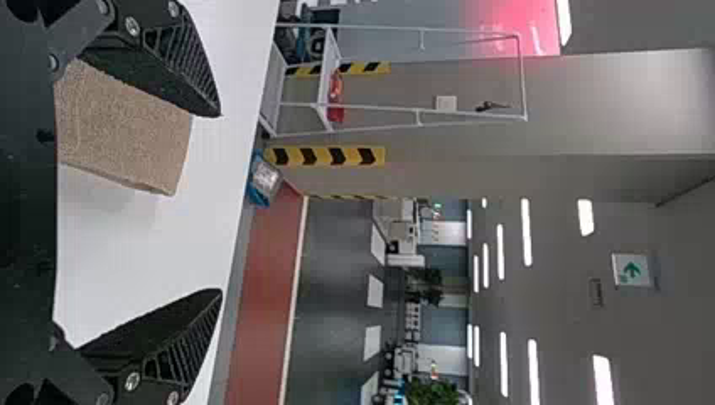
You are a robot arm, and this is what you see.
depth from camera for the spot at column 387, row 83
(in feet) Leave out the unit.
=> 7.9
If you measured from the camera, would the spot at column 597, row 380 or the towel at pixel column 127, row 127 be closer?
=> towel at pixel column 127, row 127
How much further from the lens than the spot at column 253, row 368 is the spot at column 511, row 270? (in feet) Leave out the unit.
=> 16.0
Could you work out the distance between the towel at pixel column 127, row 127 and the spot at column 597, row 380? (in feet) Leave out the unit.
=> 14.2
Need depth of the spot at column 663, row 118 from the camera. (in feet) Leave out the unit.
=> 6.5
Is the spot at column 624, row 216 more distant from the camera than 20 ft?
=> nope
